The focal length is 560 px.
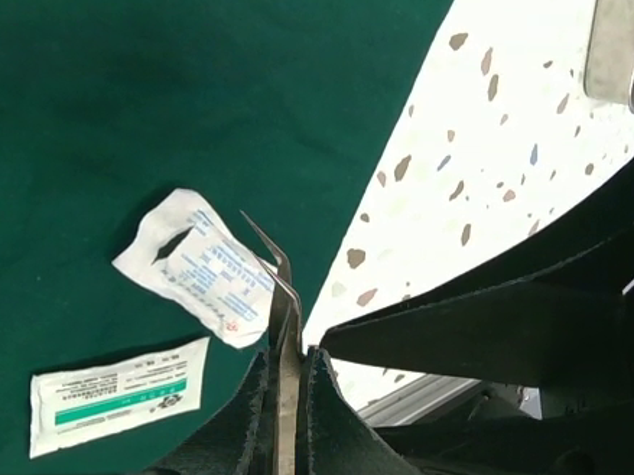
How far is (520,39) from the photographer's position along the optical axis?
427 mm

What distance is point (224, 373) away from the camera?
1.107ft

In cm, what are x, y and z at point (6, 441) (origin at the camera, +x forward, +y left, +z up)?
(26.1, 14.6, -9.6)

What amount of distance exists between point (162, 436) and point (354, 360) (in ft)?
0.593

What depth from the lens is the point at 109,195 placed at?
0.256m

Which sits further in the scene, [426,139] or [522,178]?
[522,178]

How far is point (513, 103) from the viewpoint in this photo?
1.478 ft

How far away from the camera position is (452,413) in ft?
1.788

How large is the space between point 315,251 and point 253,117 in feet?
0.326

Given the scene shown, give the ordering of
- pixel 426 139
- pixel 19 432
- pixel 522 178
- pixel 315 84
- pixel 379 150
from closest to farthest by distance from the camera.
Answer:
pixel 19 432 < pixel 315 84 < pixel 379 150 < pixel 426 139 < pixel 522 178

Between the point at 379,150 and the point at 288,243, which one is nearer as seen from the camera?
the point at 288,243

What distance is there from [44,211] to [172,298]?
75 millimetres

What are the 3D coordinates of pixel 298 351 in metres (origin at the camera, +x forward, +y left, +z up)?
(0.140, 0.005, -0.029)

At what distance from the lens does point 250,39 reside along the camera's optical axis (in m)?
0.277

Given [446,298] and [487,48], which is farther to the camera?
[487,48]

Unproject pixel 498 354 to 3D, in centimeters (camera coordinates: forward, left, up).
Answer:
(18.0, -5.9, -3.8)

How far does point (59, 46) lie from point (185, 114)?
0.200ft

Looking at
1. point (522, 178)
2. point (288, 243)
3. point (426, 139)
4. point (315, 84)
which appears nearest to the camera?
point (315, 84)

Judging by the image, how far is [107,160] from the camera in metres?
0.251

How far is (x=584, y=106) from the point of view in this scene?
0.529 m

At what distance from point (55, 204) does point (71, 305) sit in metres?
0.049

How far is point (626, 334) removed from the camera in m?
0.152

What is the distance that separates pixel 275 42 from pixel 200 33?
0.042 meters
